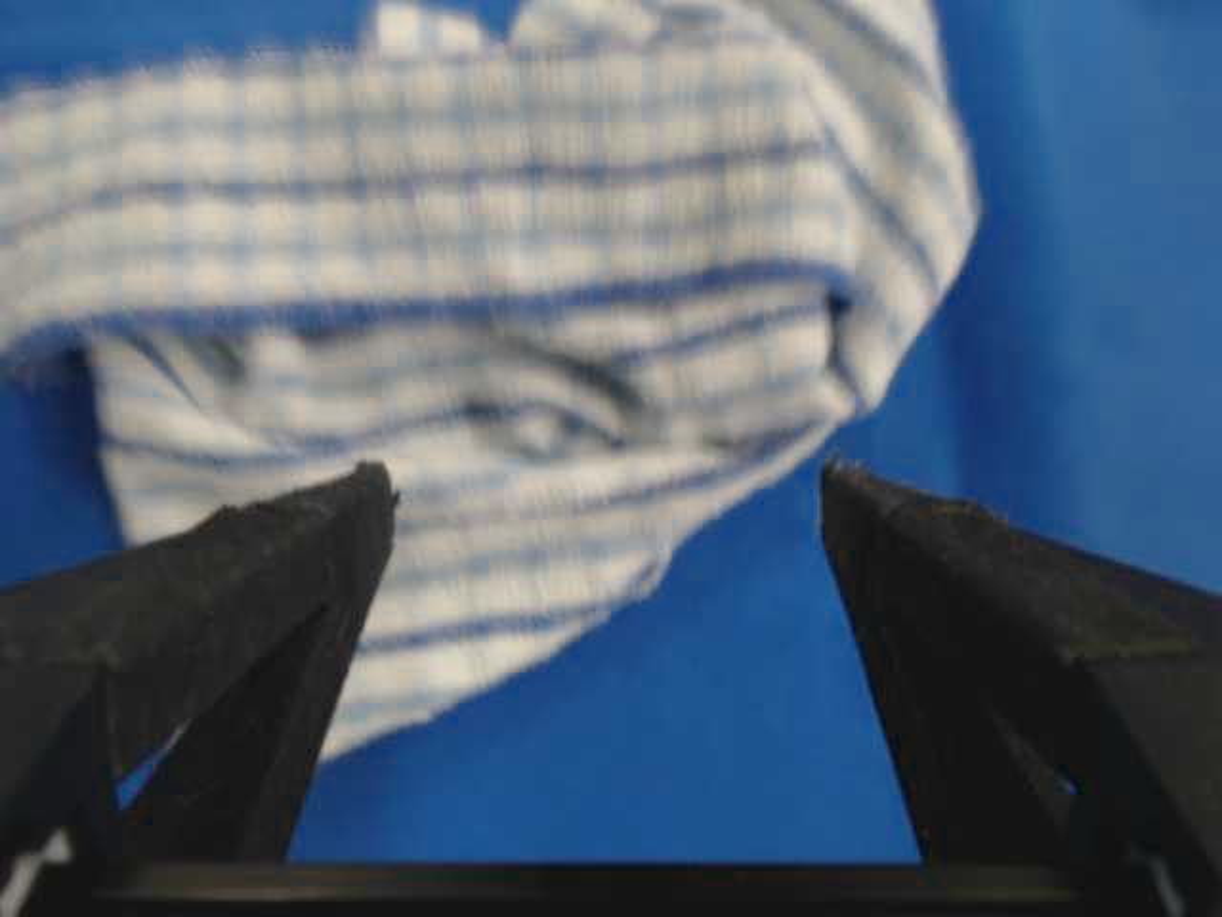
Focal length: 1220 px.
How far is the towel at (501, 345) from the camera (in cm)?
26.0
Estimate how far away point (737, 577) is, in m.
0.269
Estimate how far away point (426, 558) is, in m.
0.250
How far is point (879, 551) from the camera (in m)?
0.139
